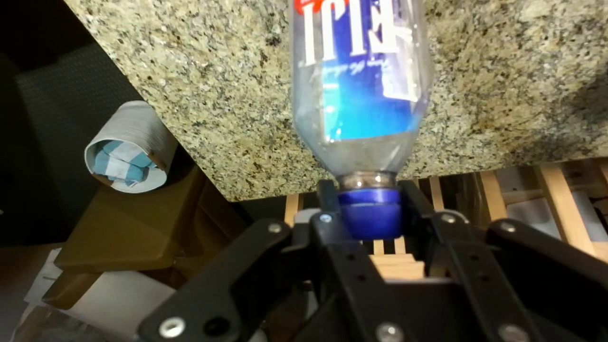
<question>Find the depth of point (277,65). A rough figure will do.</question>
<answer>46 cm</answer>
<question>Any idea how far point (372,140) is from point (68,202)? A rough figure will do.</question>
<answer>308 cm</answer>
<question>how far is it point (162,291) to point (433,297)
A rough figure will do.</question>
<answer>232 cm</answer>
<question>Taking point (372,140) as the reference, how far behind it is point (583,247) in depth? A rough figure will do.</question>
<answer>41 cm</answer>
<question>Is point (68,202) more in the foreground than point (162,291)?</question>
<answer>no</answer>
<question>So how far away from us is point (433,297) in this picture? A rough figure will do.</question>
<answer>9 cm</answer>
